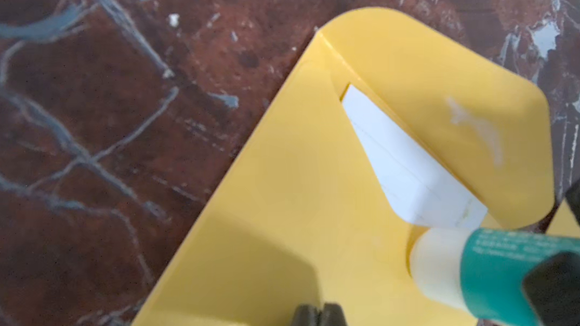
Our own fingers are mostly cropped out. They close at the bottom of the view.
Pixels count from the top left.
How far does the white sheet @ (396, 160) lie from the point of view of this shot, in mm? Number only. 114
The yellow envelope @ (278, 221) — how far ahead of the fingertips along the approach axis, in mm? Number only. 10
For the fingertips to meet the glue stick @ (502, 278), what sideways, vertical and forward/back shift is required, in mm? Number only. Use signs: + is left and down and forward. [-45, -15, +1]
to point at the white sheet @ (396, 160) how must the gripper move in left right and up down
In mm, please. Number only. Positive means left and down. [-25, -26]
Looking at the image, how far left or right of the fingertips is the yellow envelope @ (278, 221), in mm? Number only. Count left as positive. +10
